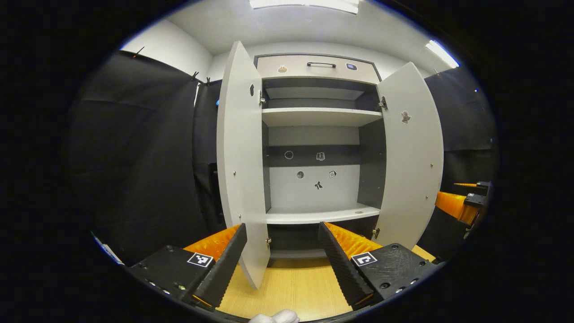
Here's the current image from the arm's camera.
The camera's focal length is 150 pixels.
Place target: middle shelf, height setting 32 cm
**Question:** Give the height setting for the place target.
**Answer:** The height setting for the place target is 32 cm.

**Question:** I want to know how far the surface at (328, 84) is from the camera. (in m) No need to be exact.
**Answer:** around 0.45 metres

**Question:** Next: the surface at (196, 117) or the shoe cabinet at (314, 134), which is closer to the camera?
**Answer:** the shoe cabinet at (314, 134)

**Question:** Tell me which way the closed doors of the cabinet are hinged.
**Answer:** The cabinet's doors aren't closed; both are standing open, hinged at the outer sides.

**Question:** What's the distance from my viewpoint to the dark handle at (321, 64) (m)? No need to be exact.
**Answer:** around 0.39 metres

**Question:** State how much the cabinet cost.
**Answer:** Can't tell from the photo.

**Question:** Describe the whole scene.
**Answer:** A pale cabinet with a drawer at the top stands with both doors open, showing its shelves. Two gripper fingers with orange parts reach in from the bottom of the view, above a light wood-coloured surface. Black curtains or panels hang on either side, and there are lights on the ceiling.

